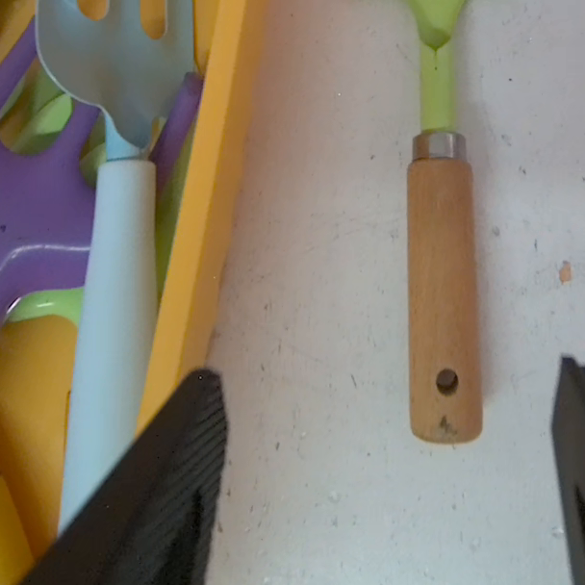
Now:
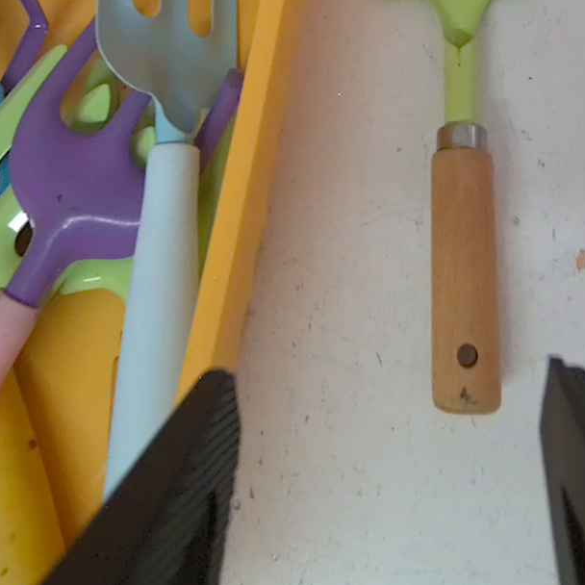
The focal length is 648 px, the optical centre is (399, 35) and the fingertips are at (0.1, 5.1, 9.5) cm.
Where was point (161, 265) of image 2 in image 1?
[115, 293]
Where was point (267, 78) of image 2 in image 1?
[228, 83]
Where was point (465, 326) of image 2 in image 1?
[443, 350]
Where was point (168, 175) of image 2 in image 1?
[121, 195]
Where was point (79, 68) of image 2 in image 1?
[17, 81]
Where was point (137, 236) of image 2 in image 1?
[88, 262]
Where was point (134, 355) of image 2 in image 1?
[87, 389]
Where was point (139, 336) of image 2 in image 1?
[93, 369]
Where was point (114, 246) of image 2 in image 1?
[66, 275]
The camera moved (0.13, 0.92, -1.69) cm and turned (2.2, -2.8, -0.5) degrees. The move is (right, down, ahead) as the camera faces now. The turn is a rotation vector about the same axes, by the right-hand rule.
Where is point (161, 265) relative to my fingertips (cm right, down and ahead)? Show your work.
Same point in image 1: (115, 293)
Lens distortion: small
Without the rotation = (115, 293) rotated by (-2.2, 2.8, 0.5) degrees = (145, 314)
Parallax in y = 314 - 265 = 49 px
Pixels from centre = 314 - 35 = 279 px
Depth = (focal length * move down - pixels from centre * move ahead) / parallax = (648 * 0.92 - 279 * (-1.69)) / 49 = (596.16 - (-471.51)) / 49 = 1067.67 / 49 = 21.8 cm
Right of the camera ≈ -8.0 cm
Down from the camera ≈ 7.2 cm
Offset = (right, down, depth) - fingertips = (-8.0, 7.2, 21.8) - (0.1, 5.1, 9.5) = (-8.1, 2.1, 12.3) cm
Between the fingers? no
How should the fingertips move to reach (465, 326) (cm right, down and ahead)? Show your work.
Same point in image 1: (443, 350)
Lens distortion: small
Without the rotation = (443, 350) rotated by (-2.2, 2.8, 0.5) degrees = (473, 383)
Parallax in y = 383 - 326 = 57 px
Pixels from centre = 383 - 35 = 348 px
Depth = (focal length * move down - pixels from centre * move ahead) / parallax = (648 * 0.92 - 348 * (-1.69)) / 57 = (596.16 - (-588.12)) / 57 = 1184.28 / 57 = 20.8 cm
Right of the camera ≈ 2.1 cm
Down from the camera ≈ 8.7 cm
Offset = (right, down, depth) - fingertips = (2.1, 8.7, 20.8) - (0.1, 5.1, 9.5) = (2.0, 3.6, 11.3) cm
Between the fingers? no
